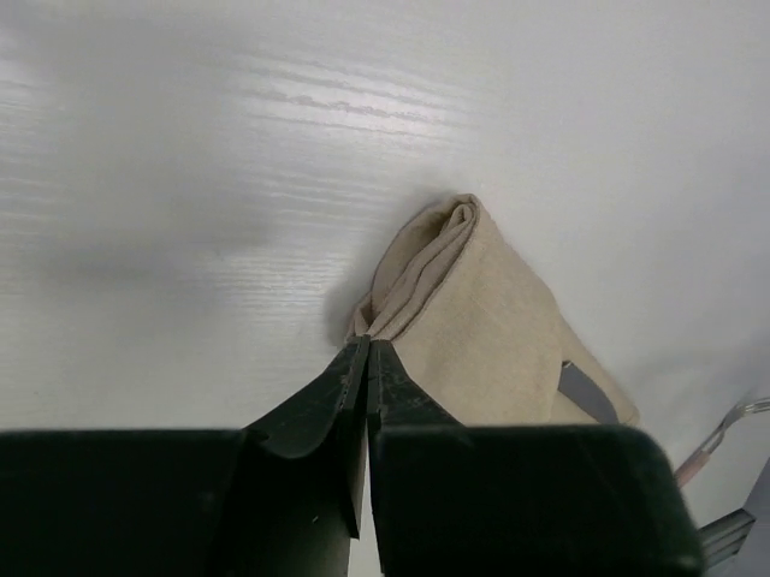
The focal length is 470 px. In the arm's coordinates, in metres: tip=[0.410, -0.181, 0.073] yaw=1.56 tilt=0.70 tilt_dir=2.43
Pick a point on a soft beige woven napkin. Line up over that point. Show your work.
Soft beige woven napkin: at (477, 329)
Where the gripper would land: (307, 289)
Offset right in the picture ~ 0.067 m
Offset up in the picture ~ -0.022 m
Picture right, in the arm's axes = (cos(yaw), sin(yaw)) = (cos(1.56), sin(1.56)) = (0.011, 1.000)
Picture up, in the arm's axes = (-sin(yaw), cos(yaw)) = (-1.000, 0.011)
Move = offset right * picture right + offset up * picture up = 0.067 * (0.011, 1.000) + (-0.022) * (-1.000, 0.011) = (0.023, 0.067) m
Target = tip + move = (0.410, -0.181) + (0.023, 0.067) = (0.433, -0.114) m
Distance to move = sqrt(0.023**2 + 0.067**2) = 0.071 m
Lined up to begin with (within 0.02 m)? 0.071 >= 0.02, so no
